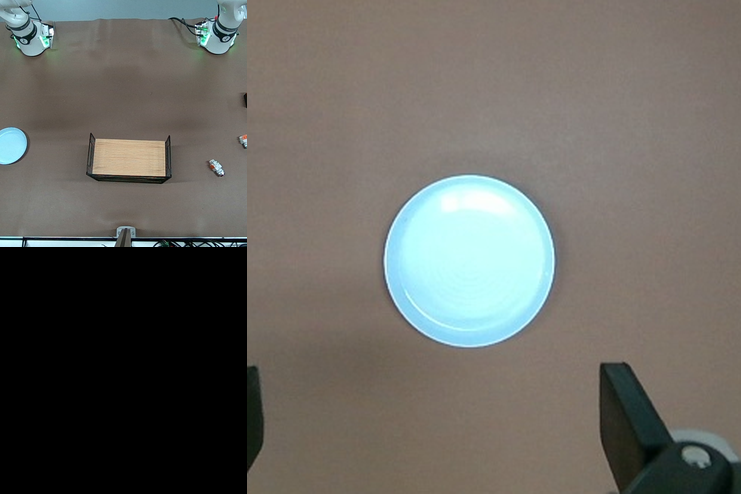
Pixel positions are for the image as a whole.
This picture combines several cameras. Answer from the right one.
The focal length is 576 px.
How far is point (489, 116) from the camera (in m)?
0.650
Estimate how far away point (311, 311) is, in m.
0.625
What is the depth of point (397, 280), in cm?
62.4
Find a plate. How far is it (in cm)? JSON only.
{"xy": [468, 261], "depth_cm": 63.5}
